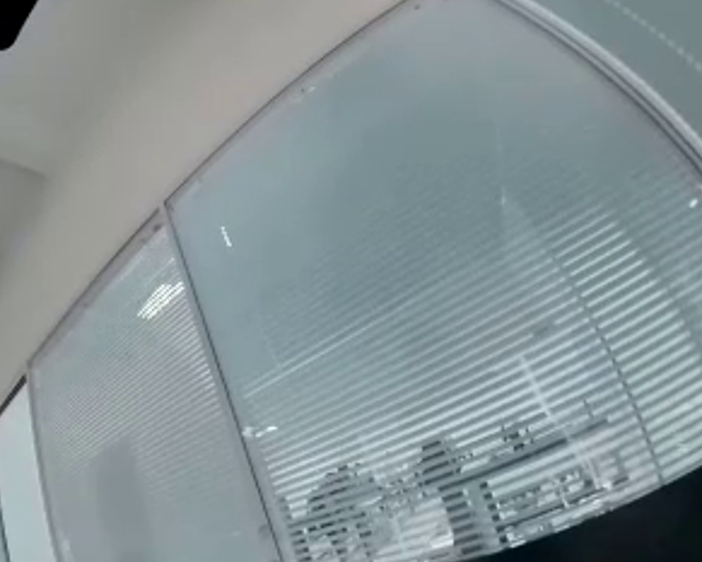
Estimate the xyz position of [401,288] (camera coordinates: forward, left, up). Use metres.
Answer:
(0.813, -0.107, -0.014)

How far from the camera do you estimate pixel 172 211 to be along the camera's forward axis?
1162 millimetres

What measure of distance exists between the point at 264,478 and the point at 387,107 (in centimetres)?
97.4

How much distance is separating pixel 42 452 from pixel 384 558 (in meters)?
1.53

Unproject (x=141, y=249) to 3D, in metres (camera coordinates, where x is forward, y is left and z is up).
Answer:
(1.186, 0.727, 0.148)

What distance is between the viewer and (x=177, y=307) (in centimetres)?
103.6

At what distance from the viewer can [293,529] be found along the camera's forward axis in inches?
27.72

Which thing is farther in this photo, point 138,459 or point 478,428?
point 138,459

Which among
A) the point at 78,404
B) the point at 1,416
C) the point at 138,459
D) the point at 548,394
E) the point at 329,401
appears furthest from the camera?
the point at 1,416

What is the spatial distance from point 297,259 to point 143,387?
0.64 metres

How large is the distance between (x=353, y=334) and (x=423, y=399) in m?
0.20

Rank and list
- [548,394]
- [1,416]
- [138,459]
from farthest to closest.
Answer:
[1,416]
[138,459]
[548,394]

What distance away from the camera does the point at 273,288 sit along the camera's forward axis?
0.93 metres

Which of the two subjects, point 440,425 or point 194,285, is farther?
point 194,285

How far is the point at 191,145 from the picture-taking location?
4.005 ft

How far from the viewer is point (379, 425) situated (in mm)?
732

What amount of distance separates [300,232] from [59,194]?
154.7 centimetres

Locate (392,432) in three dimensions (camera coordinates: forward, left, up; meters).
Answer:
(0.719, -0.095, -0.300)

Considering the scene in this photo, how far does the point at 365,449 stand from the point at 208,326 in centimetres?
55.0

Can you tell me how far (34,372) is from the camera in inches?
50.14

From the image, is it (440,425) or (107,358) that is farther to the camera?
(107,358)

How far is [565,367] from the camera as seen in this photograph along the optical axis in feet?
2.15

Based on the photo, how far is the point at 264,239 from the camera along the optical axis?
3.230 ft
